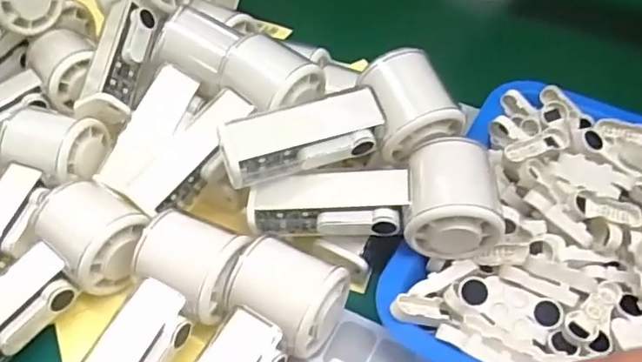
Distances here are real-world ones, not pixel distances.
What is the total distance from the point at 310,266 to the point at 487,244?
0.356 feet

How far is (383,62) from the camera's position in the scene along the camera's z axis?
1.203 ft

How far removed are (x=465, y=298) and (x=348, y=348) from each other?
0.079 meters

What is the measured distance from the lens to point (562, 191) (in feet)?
1.251

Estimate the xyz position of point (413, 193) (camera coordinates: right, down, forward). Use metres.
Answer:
(0.055, 0.008, 0.345)

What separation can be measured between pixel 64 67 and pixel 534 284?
374 millimetres

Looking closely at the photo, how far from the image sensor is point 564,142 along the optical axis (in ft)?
1.352

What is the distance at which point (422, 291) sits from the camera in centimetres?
34.8

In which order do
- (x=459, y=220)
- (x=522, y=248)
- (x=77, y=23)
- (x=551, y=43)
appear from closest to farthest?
(x=459, y=220) → (x=522, y=248) → (x=77, y=23) → (x=551, y=43)

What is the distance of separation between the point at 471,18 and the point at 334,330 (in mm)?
1110

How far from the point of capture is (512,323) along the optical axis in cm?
34.0

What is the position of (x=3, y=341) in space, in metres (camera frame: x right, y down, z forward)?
(-0.183, 0.093, 0.333)

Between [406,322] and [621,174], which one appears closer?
[406,322]

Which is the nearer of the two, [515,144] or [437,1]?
[515,144]

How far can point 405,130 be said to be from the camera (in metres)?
0.350

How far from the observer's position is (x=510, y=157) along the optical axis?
0.403 metres

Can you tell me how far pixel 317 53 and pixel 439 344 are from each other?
0.241 metres

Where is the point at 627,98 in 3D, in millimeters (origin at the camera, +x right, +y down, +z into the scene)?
(643, -172, 1211)

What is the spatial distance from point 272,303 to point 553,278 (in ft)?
0.564

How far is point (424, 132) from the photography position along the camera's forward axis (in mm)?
356

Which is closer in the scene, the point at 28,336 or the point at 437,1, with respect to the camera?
the point at 28,336

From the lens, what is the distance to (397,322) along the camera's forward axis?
0.333 m

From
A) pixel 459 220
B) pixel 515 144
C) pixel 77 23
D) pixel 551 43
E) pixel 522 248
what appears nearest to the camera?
pixel 459 220
